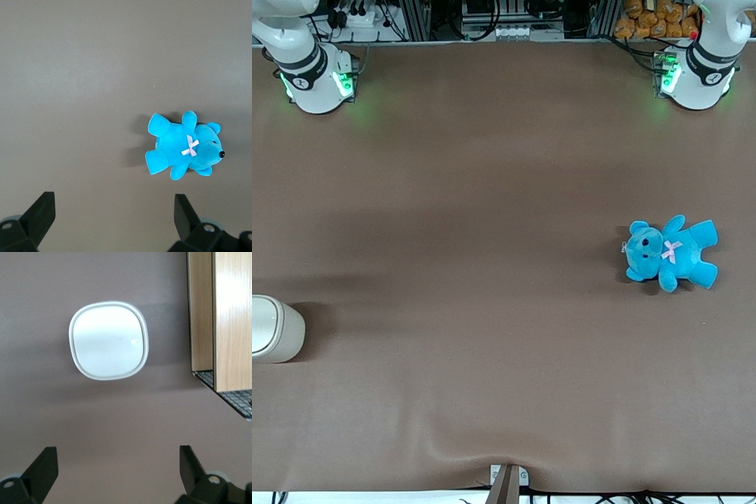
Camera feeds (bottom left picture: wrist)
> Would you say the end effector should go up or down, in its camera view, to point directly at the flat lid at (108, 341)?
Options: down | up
up
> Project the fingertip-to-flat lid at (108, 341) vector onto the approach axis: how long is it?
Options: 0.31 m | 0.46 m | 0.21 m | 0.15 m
0.21 m
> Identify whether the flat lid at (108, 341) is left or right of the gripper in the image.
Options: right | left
left
